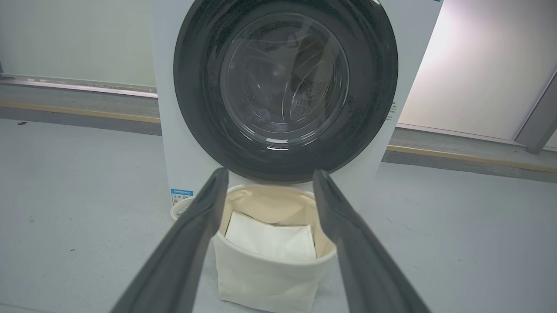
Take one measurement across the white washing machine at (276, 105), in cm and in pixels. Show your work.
True span ≈ 59.3 cm
Endpoints: (159, 105), (403, 105)
Span in pixels = 403 − 159 = 244 px
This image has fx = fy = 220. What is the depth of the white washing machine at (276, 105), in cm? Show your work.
Depth = focal length × true span ÷ span in pixels = 220 × 59.3 ÷ 244 = 53.5 cm
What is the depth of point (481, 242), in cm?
78.5
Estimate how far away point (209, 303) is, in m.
0.514
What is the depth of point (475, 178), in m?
1.235
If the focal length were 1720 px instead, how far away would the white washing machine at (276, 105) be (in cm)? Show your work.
Depth = focal length × true span ÷ span in pixels = 1720 × 59.3 ÷ 244 = 418.0 cm
